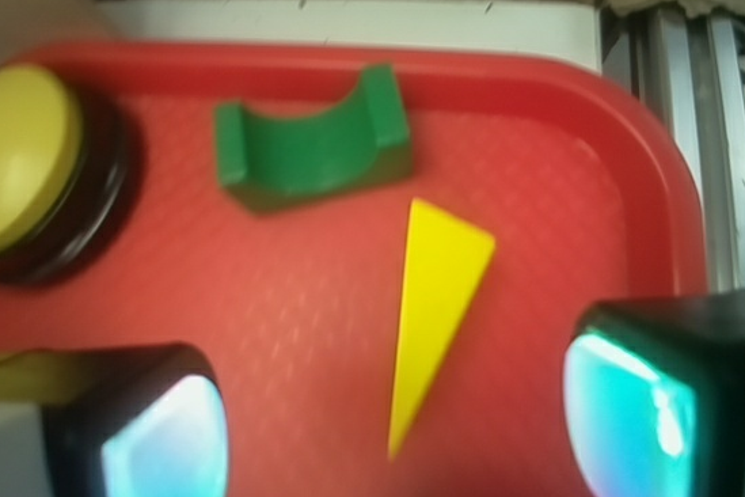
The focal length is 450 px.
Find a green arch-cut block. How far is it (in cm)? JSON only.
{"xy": [315, 145], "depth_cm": 15.8}
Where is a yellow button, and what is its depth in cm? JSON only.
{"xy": [23, 156], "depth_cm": 14.5}
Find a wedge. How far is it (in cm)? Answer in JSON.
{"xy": [433, 302], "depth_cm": 12.2}
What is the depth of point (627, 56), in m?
0.183
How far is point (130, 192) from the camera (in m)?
0.174
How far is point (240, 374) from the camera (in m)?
0.148
